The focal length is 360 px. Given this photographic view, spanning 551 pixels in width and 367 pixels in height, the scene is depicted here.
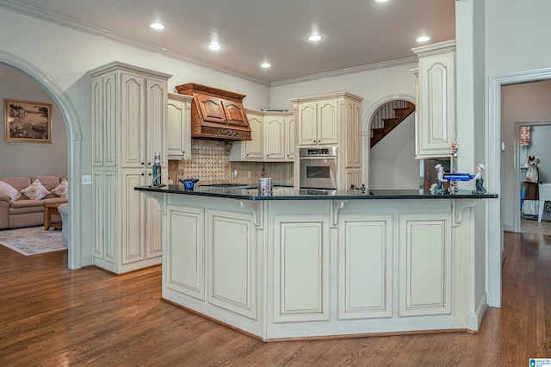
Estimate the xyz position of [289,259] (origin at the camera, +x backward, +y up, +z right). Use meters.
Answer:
(-2.60, -0.54, 0.10)

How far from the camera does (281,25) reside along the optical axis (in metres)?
4.26

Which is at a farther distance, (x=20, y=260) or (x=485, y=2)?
(x=20, y=260)

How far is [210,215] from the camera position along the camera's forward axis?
2906 millimetres

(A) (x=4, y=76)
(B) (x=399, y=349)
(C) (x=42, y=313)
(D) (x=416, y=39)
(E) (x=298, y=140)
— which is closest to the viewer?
(B) (x=399, y=349)

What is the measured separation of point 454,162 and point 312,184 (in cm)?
308

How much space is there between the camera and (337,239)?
2623 mm

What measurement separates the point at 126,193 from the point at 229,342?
2.42m

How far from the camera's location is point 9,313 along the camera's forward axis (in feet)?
9.99

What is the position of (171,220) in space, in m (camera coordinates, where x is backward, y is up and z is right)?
(-3.24, -0.33, -0.92)

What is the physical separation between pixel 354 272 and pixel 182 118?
3.47 m

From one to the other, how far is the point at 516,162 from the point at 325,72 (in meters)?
3.98

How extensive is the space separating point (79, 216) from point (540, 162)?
989 cm

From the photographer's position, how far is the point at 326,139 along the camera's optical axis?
575 cm

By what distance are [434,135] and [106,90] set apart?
3.62 m

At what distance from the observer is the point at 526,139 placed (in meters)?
9.08

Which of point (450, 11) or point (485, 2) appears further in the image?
point (450, 11)

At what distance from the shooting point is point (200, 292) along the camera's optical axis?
300 cm

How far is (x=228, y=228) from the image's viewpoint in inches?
109

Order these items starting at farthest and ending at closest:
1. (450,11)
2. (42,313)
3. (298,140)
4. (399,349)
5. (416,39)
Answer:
(298,140) → (416,39) → (450,11) → (42,313) → (399,349)

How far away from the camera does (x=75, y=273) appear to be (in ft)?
13.7

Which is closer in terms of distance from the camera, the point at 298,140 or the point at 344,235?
the point at 344,235

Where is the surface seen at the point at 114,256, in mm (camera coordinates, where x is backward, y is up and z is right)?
(-4188, -838, -1860)
